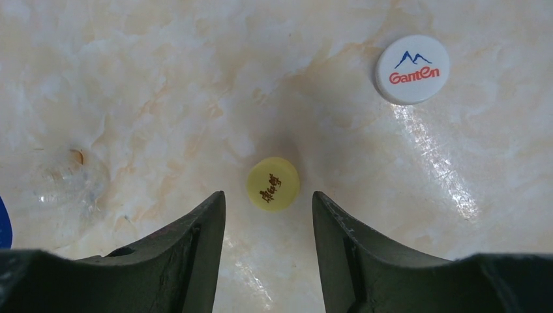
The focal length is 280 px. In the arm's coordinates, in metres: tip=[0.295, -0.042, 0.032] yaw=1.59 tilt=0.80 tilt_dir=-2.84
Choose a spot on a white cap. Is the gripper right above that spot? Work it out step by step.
White cap: pixel (413, 61)
Going straight down, the gripper lands at: (273, 193)
Gap right in the picture ≈ 0.068 m
Gap up in the picture ≈ 0.067 m
Picture right, in the arm's axes = (cos(yaw), sin(yaw)) = (cos(1.59), sin(1.59)) = (-0.019, 1.000)
Picture up, in the arm's axes = (-sin(yaw), cos(yaw)) = (-1.000, -0.019)
Move = gap right × picture right + gap up × picture up = 0.068 × (-0.019, 1.000) + 0.067 × (-1.000, -0.019) = (-0.068, 0.067) m
Goal = tip + move = (0.295, -0.042) + (-0.068, 0.067) = (0.227, 0.025) m
Length of the move = √((-0.068)² + 0.067²) = 0.095 m
Lined up (within 0.02 m)? 0.095 ≥ 0.02, so no
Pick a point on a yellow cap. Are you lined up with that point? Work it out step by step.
Yellow cap: pixel (273, 177)
Going straight down, the gripper lands at: (273, 193)
Gap right in the picture ≈ 0.000 m
Gap up in the picture ≈ 0.009 m
Picture right, in the arm's axes = (cos(yaw), sin(yaw)) = (cos(1.59), sin(1.59)) = (-0.019, 1.000)
Picture up, in the arm's axes = (-sin(yaw), cos(yaw)) = (-1.000, -0.019)
Move = gap right × picture right + gap up × picture up = 0.000 × (-0.019, 1.000) + 0.009 × (-1.000, -0.019) = (-0.009, 0.000) m
Goal = tip + move = (0.295, -0.042) + (-0.009, 0.000) = (0.286, -0.042) m
Length of the move = √((-0.009)² + 0.000²) = 0.009 m
Lined up (within 0.02 m)? 0.009 < 0.02, so yes
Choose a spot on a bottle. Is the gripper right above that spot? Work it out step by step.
Bottle: pixel (54, 180)
Going straight down, the gripper lands at: (273, 193)
Gap right in the picture ≈ -0.174 m
Gap up in the picture ≈ -0.005 m (measured in the arm's xy plane; from this camera angle, the point appears above the landing spot)
Picture right, in the arm's axes = (cos(yaw), sin(yaw)) = (cos(1.59), sin(1.59)) = (-0.019, 1.000)
Picture up, in the arm's axes = (-sin(yaw), cos(yaw)) = (-1.000, -0.019)
Move = gap right × picture right + gap up × picture up = -0.174 × (-0.019, 1.000) + (-0.005) × (-1.000, -0.019) = (0.008, -0.174) m
Goal = tip + move = (0.295, -0.042) + (0.008, -0.174) = (0.303, -0.216) m
Length of the move = √(0.008² + (-0.174)²) = 0.174 m
Lined up (within 0.02 m)? 0.174 ≥ 0.02, so no
